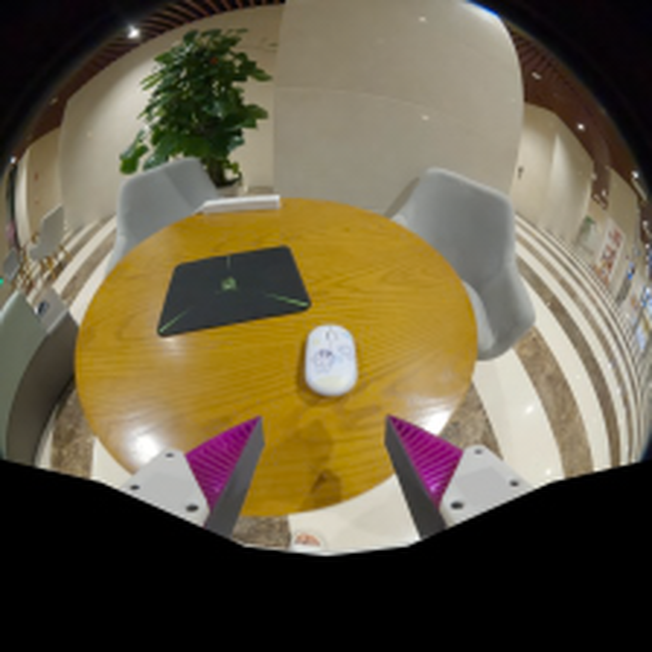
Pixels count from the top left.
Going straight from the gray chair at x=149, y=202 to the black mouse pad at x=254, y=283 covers 105.2 cm.
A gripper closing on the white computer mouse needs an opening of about 5.7 cm.
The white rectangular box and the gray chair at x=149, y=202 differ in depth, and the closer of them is the white rectangular box.
